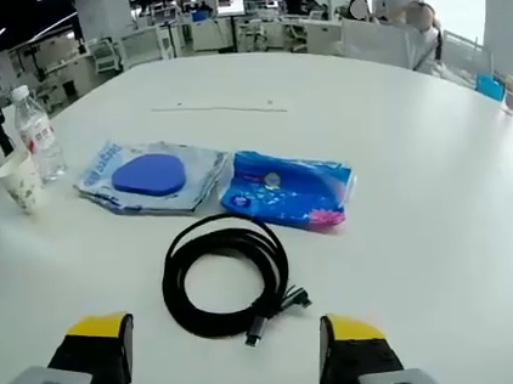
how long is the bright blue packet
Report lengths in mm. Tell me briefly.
Maybe 130 mm.
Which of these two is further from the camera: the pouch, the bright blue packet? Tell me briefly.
The pouch.
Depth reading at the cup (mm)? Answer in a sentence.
The depth is 287 mm.
